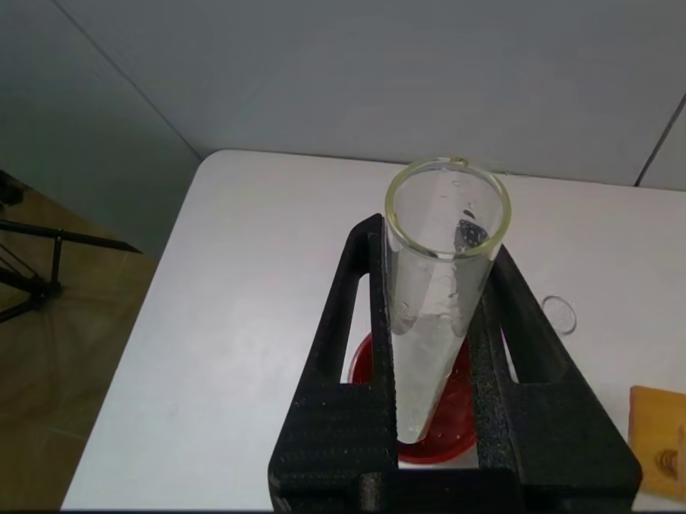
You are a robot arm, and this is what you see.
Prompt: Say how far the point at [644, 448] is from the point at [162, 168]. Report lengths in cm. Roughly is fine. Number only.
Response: 54

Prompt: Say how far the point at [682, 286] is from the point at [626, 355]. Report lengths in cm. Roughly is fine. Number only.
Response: 7

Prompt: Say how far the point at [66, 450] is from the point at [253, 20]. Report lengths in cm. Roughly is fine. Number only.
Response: 129

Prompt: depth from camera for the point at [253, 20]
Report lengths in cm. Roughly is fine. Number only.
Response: 31

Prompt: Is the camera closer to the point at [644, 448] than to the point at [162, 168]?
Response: Yes

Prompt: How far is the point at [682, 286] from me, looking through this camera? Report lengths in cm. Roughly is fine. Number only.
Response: 33

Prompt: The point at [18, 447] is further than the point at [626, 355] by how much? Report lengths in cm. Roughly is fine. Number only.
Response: 96

